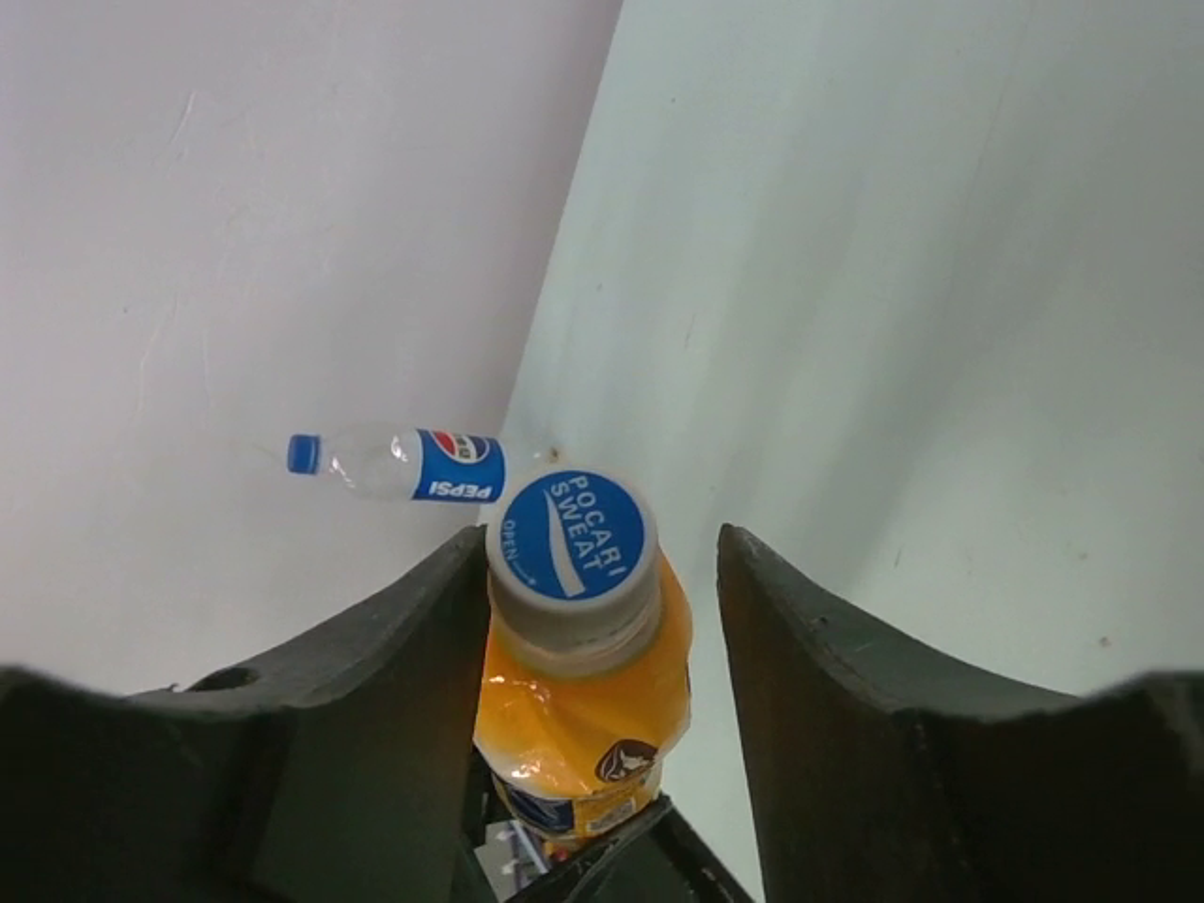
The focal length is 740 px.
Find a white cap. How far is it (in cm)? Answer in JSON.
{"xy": [570, 535], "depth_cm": 13.1}
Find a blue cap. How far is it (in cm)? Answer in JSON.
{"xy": [303, 446], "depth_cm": 55.9}
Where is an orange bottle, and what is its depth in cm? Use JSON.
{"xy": [584, 710], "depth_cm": 14.6}
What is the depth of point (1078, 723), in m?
0.039
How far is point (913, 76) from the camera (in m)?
0.432
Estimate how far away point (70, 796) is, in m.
0.038
